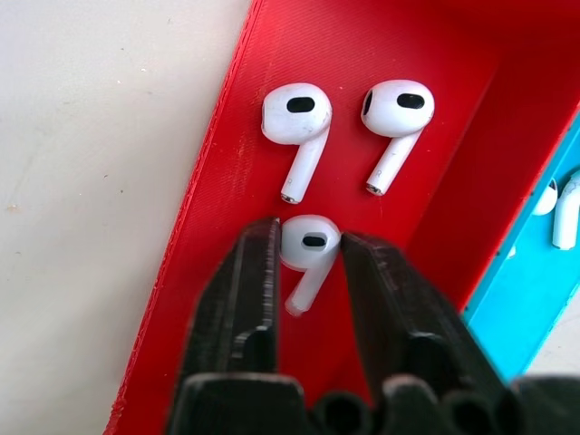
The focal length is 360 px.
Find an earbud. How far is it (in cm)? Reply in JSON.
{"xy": [296, 109], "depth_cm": 8.6}
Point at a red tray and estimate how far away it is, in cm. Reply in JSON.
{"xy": [498, 62], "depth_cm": 9.9}
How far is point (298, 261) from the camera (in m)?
0.10
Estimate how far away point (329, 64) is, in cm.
9.4
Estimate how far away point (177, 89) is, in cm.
9.2
